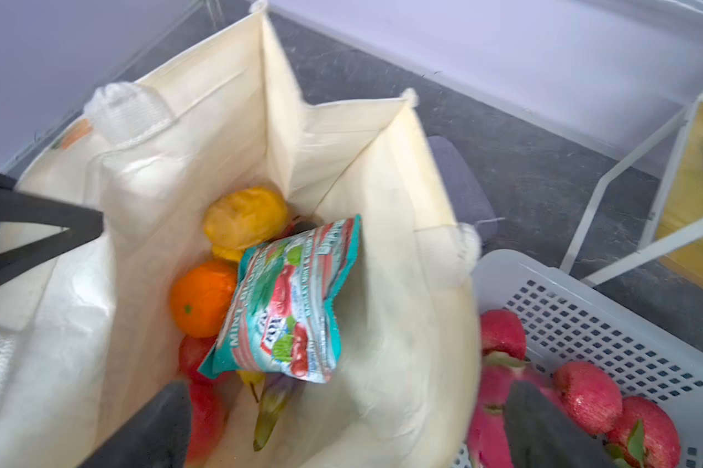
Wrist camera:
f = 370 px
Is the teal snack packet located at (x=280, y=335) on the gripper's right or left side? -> Left.
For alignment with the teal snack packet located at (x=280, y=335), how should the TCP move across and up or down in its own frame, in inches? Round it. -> Left 2 inches, down 5 inches.
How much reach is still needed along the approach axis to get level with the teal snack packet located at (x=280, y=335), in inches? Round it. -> 6 inches.
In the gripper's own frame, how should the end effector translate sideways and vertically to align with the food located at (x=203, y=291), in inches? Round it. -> Left 5 inches, down 6 inches.
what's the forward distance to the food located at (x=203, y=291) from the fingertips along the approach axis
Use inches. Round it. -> 8 inches.
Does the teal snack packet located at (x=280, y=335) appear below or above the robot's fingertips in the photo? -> Above.
